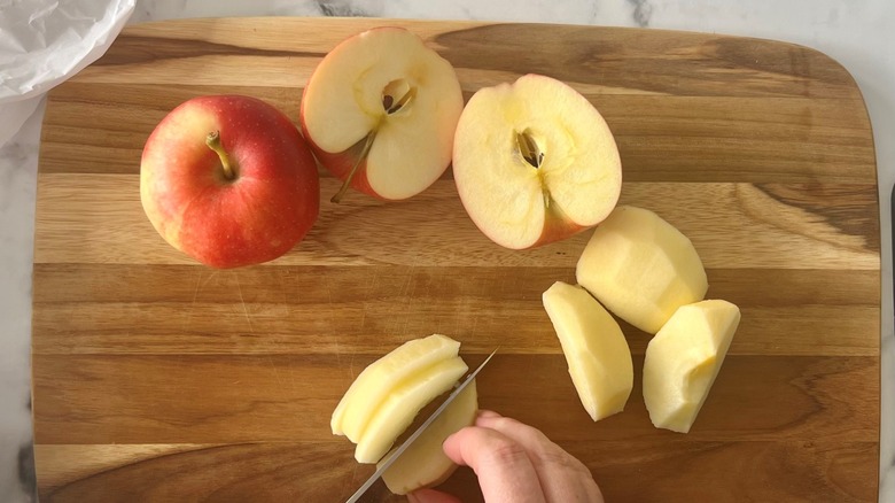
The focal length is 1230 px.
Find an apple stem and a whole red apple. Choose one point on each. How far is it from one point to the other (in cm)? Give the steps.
Apple stem: at (355, 168), depth ≈ 51.5 cm
Whole red apple: at (230, 180), depth ≈ 49.6 cm
Offset across the image ≈ 4.9 cm
Depth offset = 51.5 - 49.6 = 1.9 cm
Distance = √(offset across the image² + depth offset²) = √(4.9² + 1.9²) = 5.3 cm
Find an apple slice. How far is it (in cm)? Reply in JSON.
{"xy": [534, 162], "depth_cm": 53.4}
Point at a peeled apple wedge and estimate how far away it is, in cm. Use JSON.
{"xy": [591, 349], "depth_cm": 52.3}
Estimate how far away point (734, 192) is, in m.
0.555
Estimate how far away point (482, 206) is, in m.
0.521
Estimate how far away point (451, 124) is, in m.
0.527
